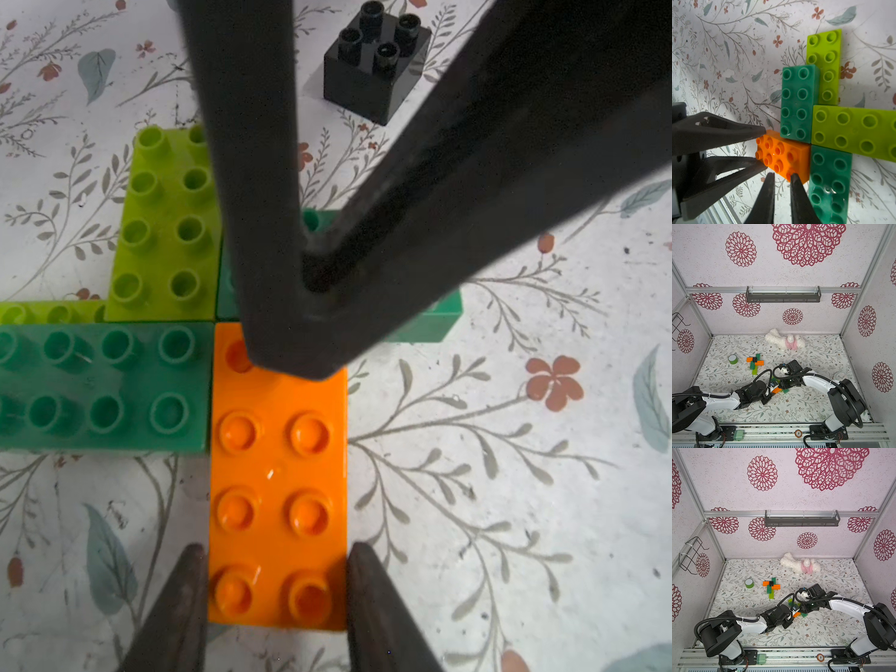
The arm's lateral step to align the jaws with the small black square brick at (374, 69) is 0.033 meters right.
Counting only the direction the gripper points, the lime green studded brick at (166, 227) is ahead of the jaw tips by 0.048 meters.
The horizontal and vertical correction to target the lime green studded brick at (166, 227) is 0.032 meters left and 0.063 meters up.
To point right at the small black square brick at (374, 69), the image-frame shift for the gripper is up.
